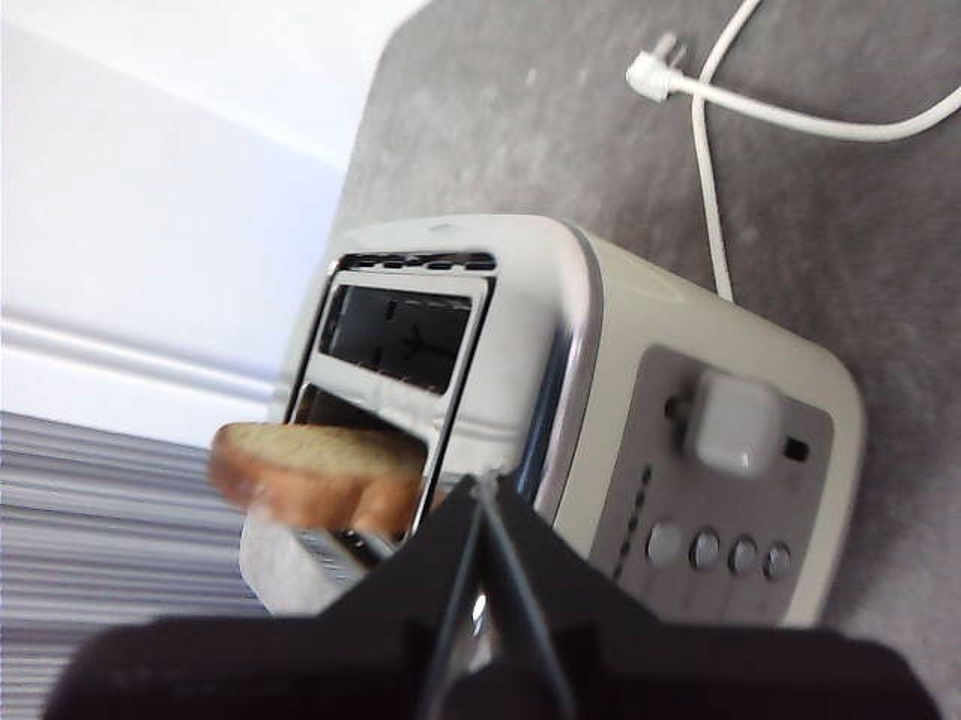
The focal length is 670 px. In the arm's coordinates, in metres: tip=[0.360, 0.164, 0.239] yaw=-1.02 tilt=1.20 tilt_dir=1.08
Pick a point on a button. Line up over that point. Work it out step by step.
Button: at (704, 549)
Spot straight below the gripper: (960, 631)
Offset right in the image ≈ -0.033 m
Offset up in the image ≈ 0.018 m
Image right, in the arm's axes = (cos(yaw), sin(yaw)) = (cos(-1.02), sin(-1.02)) = (0.523, -0.852)
Image up, in the arm's axes = (-sin(yaw), cos(yaw)) = (0.852, 0.523)
Move = offset right · image right + offset up · image up = -0.033 · (0.523, -0.852) + 0.018 · (0.852, 0.523) = (-0.002, 0.038) m
Target = tip + move = (0.360, 0.164) + (-0.002, 0.038) = (0.358, 0.202) m
Distance to move = √((-0.002)² + 0.038²) = 0.038 m
Lined up already (within 0.02 m)? 0.038 ≥ 0.02, so no
